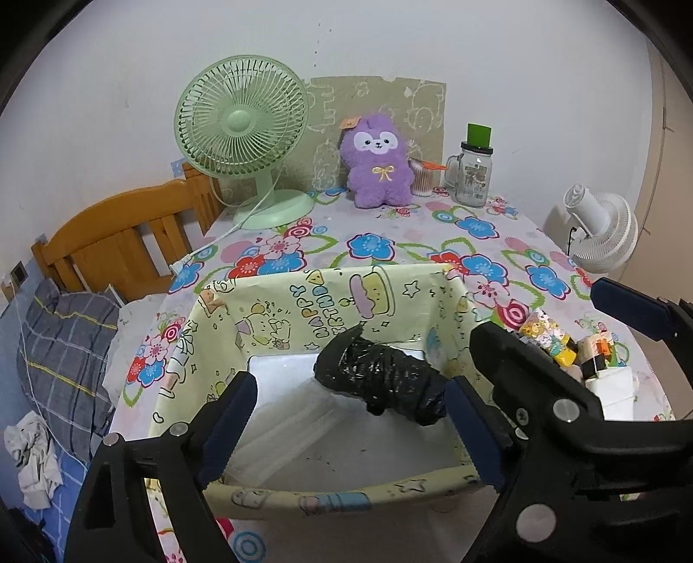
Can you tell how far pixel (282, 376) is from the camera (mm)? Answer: Somewhere near 233mm.
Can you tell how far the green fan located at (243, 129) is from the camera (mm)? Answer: Somewhere near 312mm.
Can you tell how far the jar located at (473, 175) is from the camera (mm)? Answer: Somewhere near 480mm.
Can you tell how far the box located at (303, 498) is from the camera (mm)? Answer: Somewhere near 85mm.
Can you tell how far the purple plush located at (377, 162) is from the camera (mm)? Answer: Somewhere near 475mm.
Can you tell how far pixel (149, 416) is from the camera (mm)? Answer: Somewhere near 200mm.
